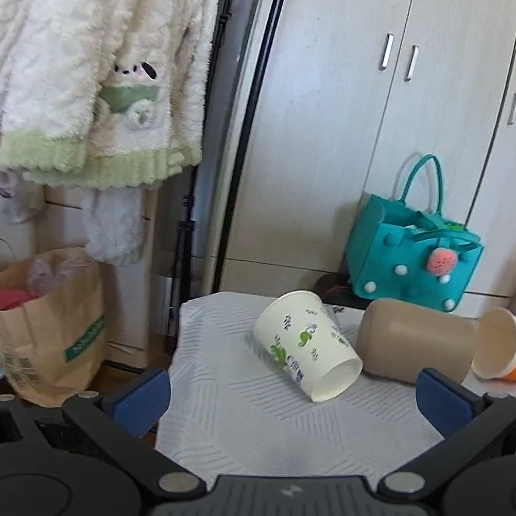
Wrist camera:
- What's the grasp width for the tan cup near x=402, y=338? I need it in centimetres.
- 7.4 centimetres
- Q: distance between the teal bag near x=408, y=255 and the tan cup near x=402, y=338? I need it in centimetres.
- 52.4 centimetres
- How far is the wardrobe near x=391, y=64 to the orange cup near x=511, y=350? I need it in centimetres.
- 74.5 centimetres
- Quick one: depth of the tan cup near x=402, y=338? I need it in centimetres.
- 33.3 centimetres
